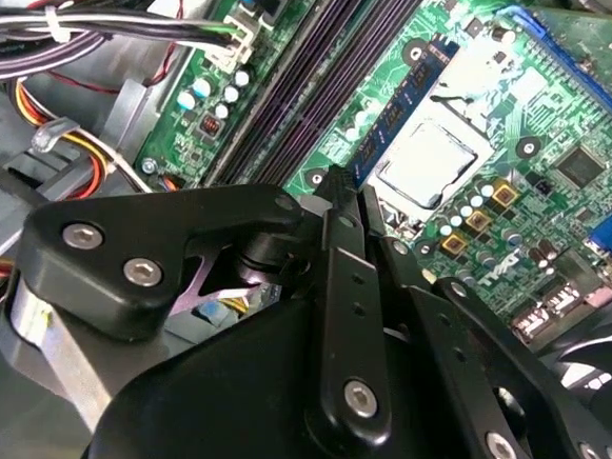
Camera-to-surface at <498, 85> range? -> ~19 centimeters.
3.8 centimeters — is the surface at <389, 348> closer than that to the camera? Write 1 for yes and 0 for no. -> 0
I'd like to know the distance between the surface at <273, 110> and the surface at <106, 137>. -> ~9 centimeters.
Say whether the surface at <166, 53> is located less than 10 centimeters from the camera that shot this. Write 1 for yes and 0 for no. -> 0
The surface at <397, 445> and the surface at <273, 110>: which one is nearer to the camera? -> The surface at <397, 445>.
